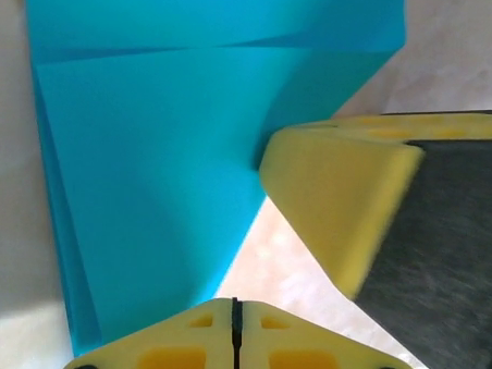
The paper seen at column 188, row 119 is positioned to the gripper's left.
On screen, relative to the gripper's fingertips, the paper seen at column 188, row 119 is higher.
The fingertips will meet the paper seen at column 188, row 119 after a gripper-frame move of 0.011 m to the left, 0.039 m up and 0.022 m forward.
